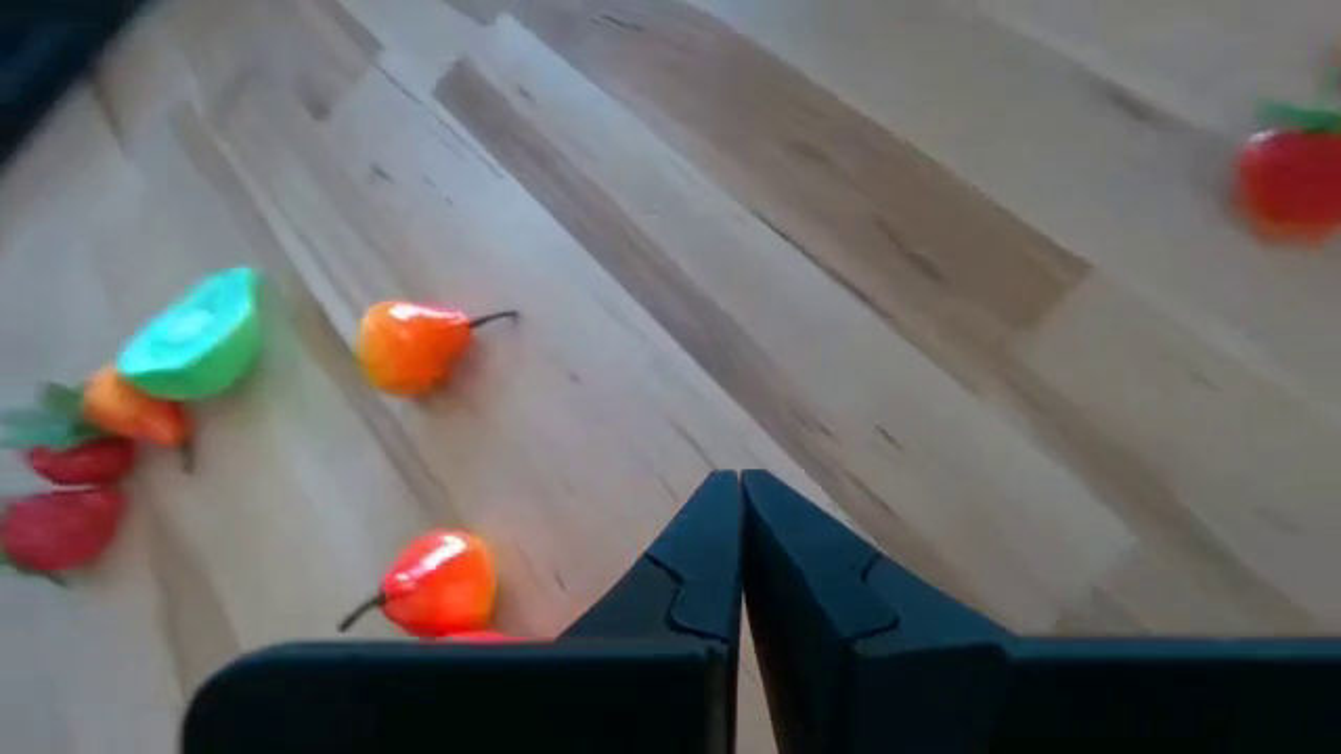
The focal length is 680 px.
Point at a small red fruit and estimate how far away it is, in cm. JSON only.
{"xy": [99, 461], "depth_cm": 25.7}
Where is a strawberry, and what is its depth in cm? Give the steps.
Pixel: (57, 524)
Endpoints: (59, 490), (66, 568)
Size in the image = √((66 − 59)² + (568 − 490)²) = 78 px
True size ≈ 2.9 cm
Distance from the camera = focal length × true size / size in the image = 680 × 2.9 / 78 = 25.3 cm
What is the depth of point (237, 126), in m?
0.307
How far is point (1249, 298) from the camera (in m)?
0.155
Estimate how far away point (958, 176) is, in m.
0.186
